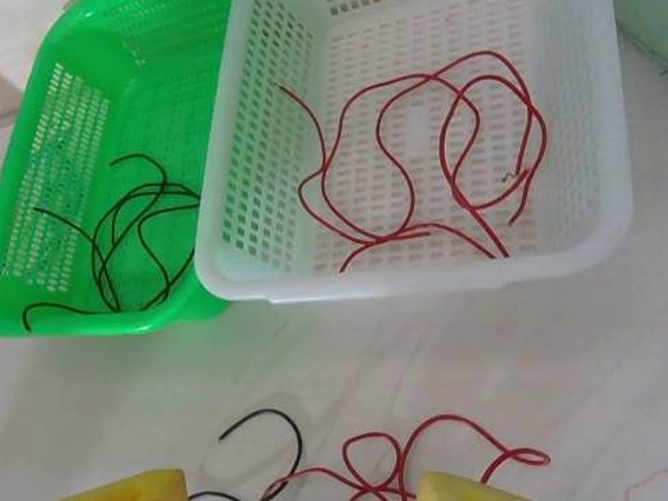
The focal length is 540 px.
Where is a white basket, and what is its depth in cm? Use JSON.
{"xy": [322, 33], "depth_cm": 51.9}
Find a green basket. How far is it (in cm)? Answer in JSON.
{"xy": [126, 68], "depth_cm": 62.2}
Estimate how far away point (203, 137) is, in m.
0.557
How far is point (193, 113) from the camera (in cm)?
57.4
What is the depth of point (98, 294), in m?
0.552
